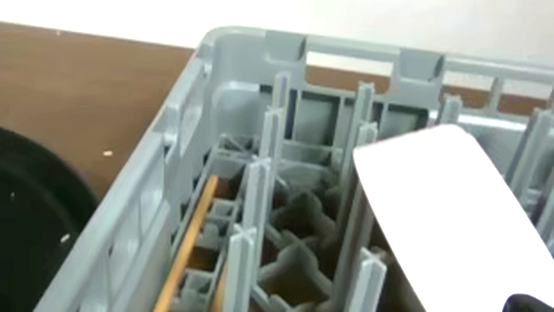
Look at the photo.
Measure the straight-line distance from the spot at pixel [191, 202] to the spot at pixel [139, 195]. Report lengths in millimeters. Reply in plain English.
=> Looks like 115 mm.
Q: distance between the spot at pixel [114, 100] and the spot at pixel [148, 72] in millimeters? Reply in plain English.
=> I'd say 70 mm.
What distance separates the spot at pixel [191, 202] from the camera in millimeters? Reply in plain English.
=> 371 mm from the camera.
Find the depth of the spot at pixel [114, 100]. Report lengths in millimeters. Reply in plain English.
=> Maybe 515 mm.
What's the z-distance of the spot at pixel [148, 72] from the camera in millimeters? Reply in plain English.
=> Roughly 573 mm.
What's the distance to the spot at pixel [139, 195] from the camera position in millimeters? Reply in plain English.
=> That's 257 mm.
